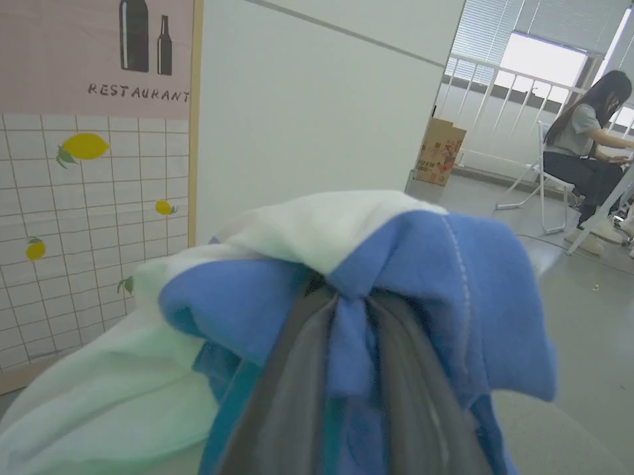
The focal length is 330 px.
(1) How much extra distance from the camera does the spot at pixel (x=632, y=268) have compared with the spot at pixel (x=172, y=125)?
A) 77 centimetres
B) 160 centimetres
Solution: B) 160 centimetres
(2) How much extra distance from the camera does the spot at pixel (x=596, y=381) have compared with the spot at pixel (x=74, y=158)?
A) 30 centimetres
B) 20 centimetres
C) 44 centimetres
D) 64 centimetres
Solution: D) 64 centimetres
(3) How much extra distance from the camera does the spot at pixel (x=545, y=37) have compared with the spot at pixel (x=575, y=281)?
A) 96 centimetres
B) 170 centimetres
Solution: A) 96 centimetres
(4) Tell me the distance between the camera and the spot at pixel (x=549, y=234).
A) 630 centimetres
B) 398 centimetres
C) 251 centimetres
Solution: C) 251 centimetres
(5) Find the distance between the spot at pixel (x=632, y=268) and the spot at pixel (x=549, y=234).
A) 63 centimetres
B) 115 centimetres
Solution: A) 63 centimetres
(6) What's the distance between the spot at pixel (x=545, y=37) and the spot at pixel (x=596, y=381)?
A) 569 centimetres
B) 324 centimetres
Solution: B) 324 centimetres
